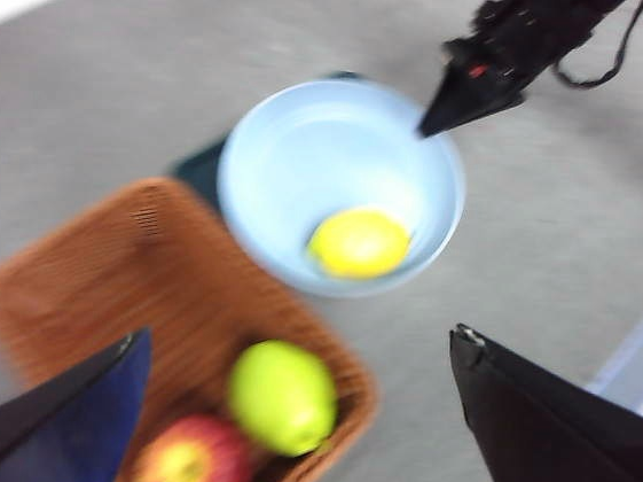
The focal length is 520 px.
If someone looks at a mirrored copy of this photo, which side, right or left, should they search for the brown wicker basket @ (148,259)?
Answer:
Right
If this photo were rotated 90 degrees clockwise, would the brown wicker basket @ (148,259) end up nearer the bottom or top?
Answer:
Top
